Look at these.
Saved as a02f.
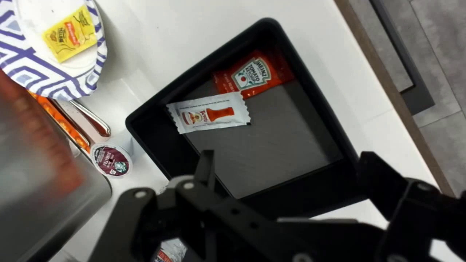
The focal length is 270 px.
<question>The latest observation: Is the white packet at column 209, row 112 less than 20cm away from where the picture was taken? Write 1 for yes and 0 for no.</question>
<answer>0</answer>
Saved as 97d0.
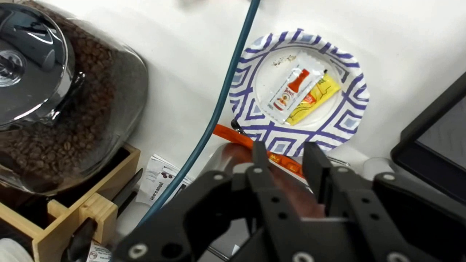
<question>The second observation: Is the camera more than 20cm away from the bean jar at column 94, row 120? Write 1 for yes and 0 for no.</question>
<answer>1</answer>
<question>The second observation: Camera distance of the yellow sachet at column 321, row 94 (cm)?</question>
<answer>approximately 31cm</answer>
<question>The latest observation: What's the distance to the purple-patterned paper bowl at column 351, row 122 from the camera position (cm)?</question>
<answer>approximately 28cm</answer>
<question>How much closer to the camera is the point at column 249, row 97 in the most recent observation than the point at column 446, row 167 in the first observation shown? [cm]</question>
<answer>79cm</answer>
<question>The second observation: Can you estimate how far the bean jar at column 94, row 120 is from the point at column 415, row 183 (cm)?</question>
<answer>approximately 30cm</answer>
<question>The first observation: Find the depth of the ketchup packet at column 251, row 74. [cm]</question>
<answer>approximately 25cm</answer>
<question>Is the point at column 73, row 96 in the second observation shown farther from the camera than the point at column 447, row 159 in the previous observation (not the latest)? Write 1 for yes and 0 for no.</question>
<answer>0</answer>
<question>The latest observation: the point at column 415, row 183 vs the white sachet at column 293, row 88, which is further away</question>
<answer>the white sachet at column 293, row 88</answer>
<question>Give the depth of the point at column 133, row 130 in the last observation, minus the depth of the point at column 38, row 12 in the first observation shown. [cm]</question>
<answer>15cm</answer>
